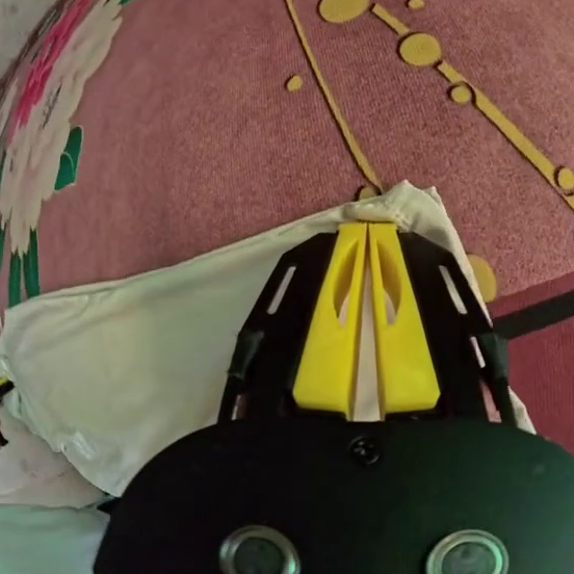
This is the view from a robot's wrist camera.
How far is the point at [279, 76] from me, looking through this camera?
about 0.261 metres
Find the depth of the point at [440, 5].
about 0.173 metres
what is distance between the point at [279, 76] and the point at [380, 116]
about 0.130 metres
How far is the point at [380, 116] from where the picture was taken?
about 0.216 metres
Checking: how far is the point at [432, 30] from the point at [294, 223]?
about 0.237 metres
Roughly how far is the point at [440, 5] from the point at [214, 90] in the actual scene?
about 0.279 metres
